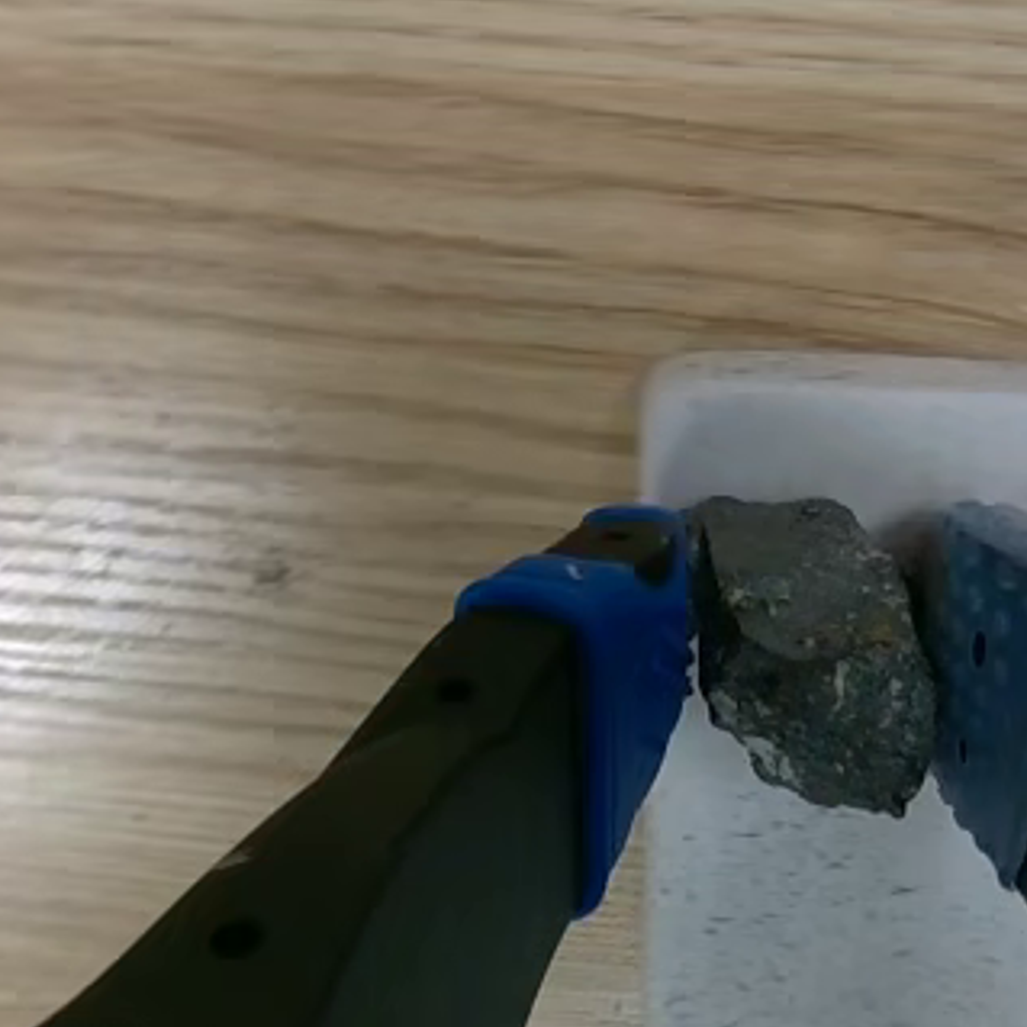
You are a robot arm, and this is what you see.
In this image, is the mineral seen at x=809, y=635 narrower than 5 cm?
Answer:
Yep
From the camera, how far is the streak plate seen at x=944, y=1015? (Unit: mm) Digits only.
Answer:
137
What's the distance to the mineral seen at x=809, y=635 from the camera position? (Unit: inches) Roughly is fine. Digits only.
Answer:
5
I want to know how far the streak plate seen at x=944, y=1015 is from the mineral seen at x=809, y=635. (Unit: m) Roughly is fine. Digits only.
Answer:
0.05
